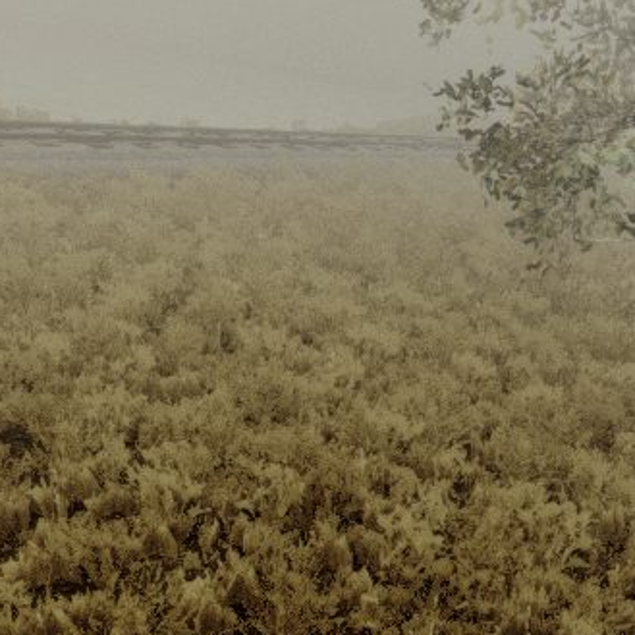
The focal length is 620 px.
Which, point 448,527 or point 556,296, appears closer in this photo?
point 448,527

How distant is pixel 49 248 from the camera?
10039 mm

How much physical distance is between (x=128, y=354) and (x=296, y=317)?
2.31 meters

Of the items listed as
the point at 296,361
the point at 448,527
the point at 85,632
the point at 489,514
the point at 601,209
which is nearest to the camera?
the point at 85,632

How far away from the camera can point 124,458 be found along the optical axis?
17.7 ft

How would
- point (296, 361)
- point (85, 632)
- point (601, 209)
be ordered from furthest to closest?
point (601, 209) → point (296, 361) → point (85, 632)

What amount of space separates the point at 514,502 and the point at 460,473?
3.48ft

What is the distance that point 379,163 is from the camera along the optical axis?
20.6m

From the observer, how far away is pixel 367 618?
4323 mm

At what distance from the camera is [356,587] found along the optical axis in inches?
177

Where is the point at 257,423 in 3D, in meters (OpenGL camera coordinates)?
(-0.61, -1.17, -6.78)

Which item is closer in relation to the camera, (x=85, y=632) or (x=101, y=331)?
(x=85, y=632)

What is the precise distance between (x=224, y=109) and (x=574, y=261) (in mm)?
29008

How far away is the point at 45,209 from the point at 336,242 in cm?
510

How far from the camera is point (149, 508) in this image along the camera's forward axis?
4872 millimetres

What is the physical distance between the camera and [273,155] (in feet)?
62.3

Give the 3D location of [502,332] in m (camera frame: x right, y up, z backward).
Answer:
(2.81, -0.24, -8.99)

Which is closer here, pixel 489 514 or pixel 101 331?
pixel 489 514

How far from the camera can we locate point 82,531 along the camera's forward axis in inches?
168

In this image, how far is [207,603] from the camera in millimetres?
4157

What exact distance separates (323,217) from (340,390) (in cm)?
796

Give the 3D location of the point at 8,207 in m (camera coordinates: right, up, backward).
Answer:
(-5.13, 1.81, -11.38)
